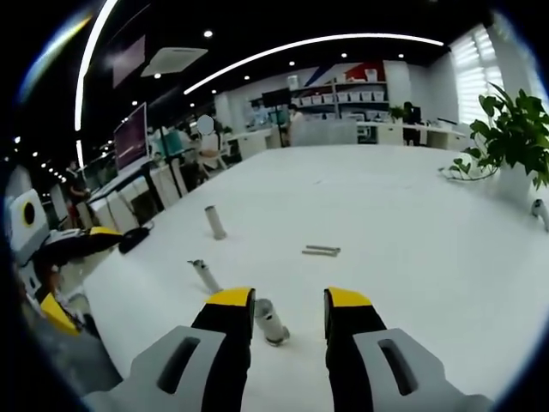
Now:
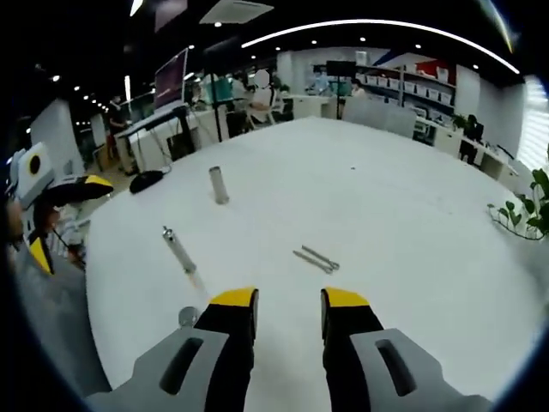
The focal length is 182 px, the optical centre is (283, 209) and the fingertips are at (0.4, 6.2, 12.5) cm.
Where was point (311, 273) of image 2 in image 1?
[319, 263]
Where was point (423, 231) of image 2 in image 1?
[392, 206]
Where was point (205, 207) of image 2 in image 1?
[207, 245]
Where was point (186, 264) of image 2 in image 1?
[215, 288]
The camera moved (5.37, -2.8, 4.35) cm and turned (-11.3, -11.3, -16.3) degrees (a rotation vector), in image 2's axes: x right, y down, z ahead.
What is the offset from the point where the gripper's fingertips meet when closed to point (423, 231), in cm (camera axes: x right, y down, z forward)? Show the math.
Match in image 1: (392, 206)
Lens distortion: too large to triangulate
Depth ≈ 22.7 cm
Right of the camera ≈ 22.3 cm
Down from the camera ≈ 3.5 cm
From the fingertips = (right, down, depth) - fingertips = (22.3, 3.5, 22.7) - (0.4, 6.2, 12.5) = (21.9, -2.7, 10.2) cm
Would closing now pinch that exact spot? no
